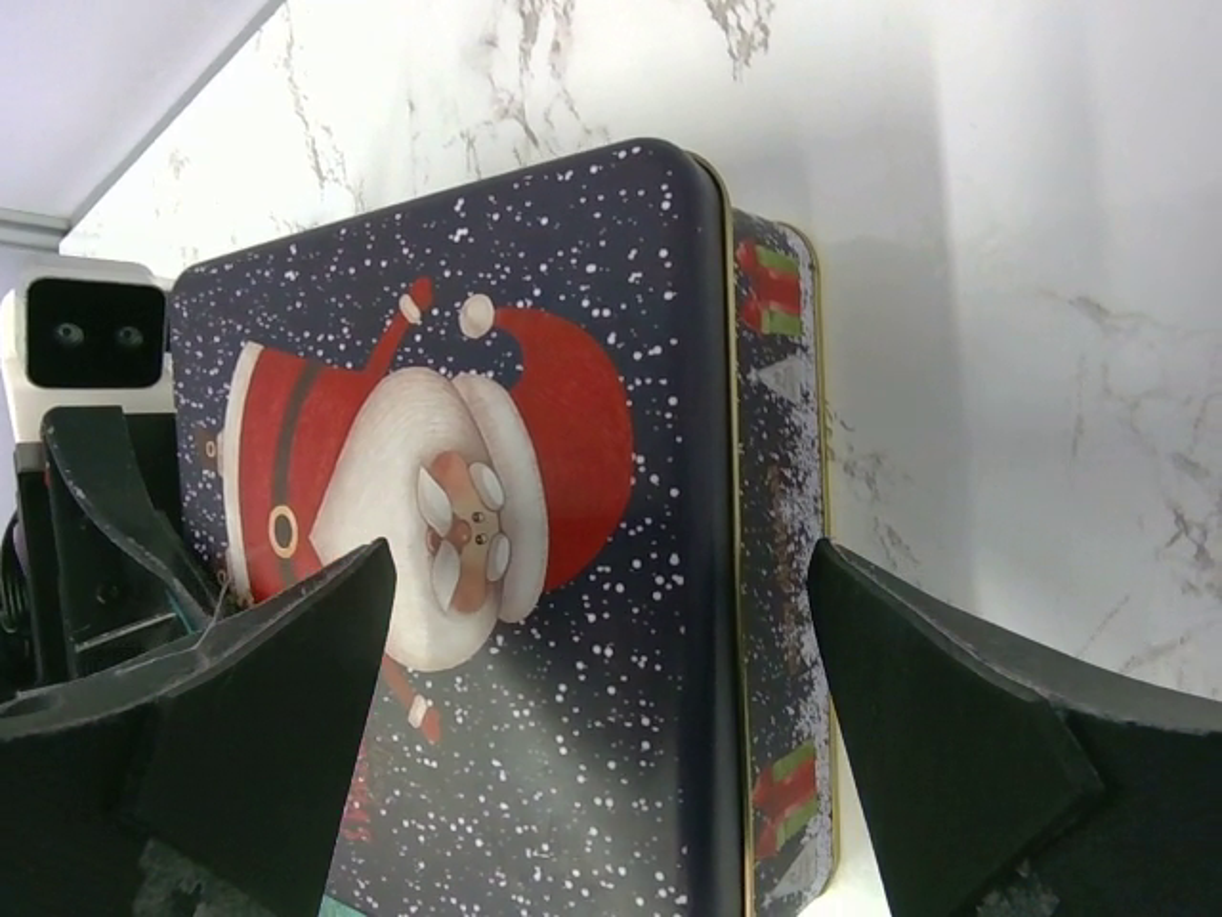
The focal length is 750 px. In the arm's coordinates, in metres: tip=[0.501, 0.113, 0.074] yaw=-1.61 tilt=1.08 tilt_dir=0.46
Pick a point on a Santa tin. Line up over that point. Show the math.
Santa tin: at (516, 377)
Where the gripper would land: (598, 564)
Offset right in the picture ~ -0.012 m
Offset up in the picture ~ 0.038 m
Picture right, in the arm's axes = (cos(yaw), sin(yaw)) = (cos(-1.61), sin(-1.61)) = (-0.039, -0.999)
Picture up, in the arm's axes = (-sin(yaw), cos(yaw)) = (0.999, -0.039)
Move = offset right * picture right + offset up * picture up = -0.012 * (-0.039, -0.999) + 0.038 * (0.999, -0.039) = (0.038, 0.011) m
Target = tip + move = (0.501, 0.113) + (0.038, 0.011) = (0.539, 0.124) m
Length of the move = sqrt(0.038**2 + 0.011**2) = 0.040 m
Lined up already (within 0.02 m)? 0.040 >= 0.02, so no
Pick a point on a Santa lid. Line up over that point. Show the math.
Santa lid: at (566, 400)
Where the gripper would land: (598, 564)
Offset right in the picture ~ 0.000 m
Offset up in the picture ~ 0.032 m
Picture right, in the arm's axes = (cos(yaw), sin(yaw)) = (cos(-1.61), sin(-1.61)) = (-0.039, -0.999)
Picture up, in the arm's axes = (-sin(yaw), cos(yaw)) = (0.999, -0.039)
Move = offset right * picture right + offset up * picture up = 0.000 * (-0.039, -0.999) + 0.032 * (0.999, -0.039) = (0.032, -0.001) m
Target = tip + move = (0.501, 0.113) + (0.032, -0.001) = (0.533, 0.112) m
Length of the move = sqrt(0.032**2 + (-0.001)**2) = 0.032 m
Lined up already (within 0.02 m)? 0.032 >= 0.02, so no
